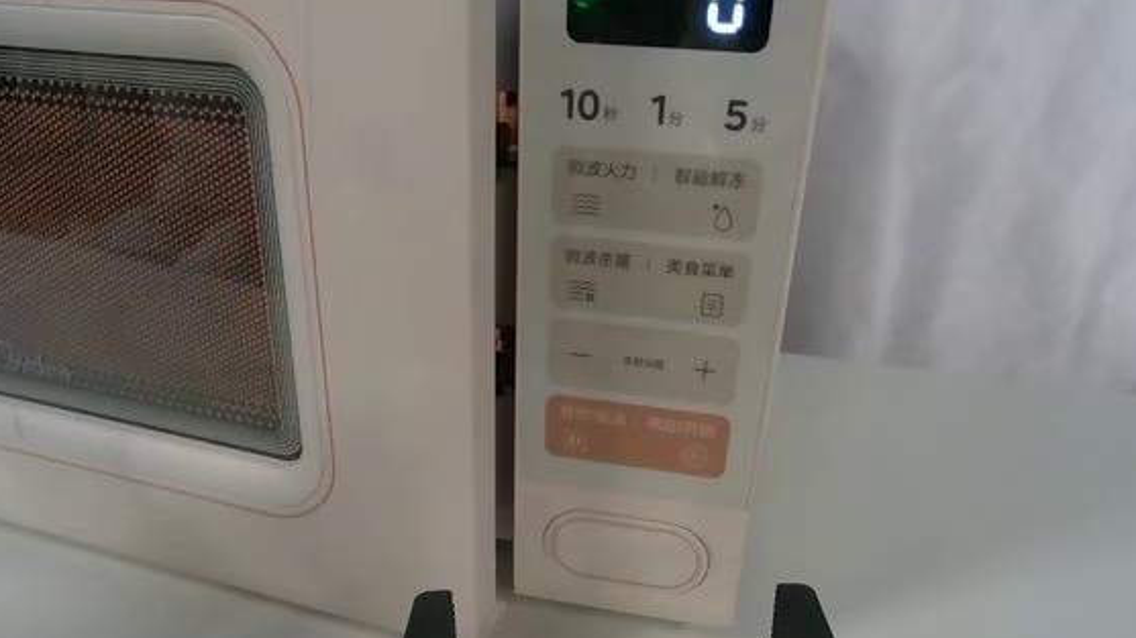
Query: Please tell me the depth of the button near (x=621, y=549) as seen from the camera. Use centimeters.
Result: 28.1 centimeters
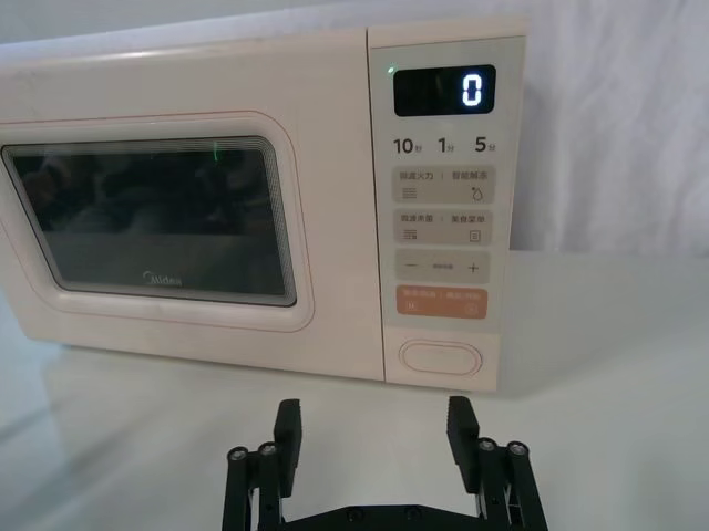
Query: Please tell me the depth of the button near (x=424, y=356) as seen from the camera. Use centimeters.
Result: 31.4 centimeters
